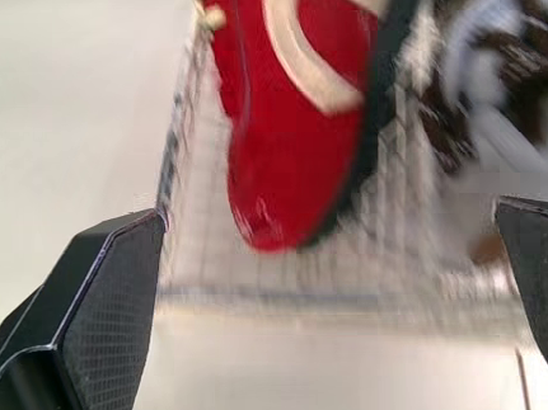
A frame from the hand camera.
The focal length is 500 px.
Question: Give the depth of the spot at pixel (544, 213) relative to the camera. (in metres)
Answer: 0.083 metres.

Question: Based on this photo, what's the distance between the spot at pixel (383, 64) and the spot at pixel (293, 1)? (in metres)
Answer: 0.032 metres.

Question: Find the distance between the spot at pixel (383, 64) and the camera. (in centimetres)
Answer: 13.6 centimetres.

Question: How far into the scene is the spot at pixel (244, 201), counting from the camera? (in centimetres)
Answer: 18.0 centimetres.

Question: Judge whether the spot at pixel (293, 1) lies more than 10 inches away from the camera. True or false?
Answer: False.

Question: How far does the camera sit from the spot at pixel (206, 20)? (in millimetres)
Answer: 165 millimetres.

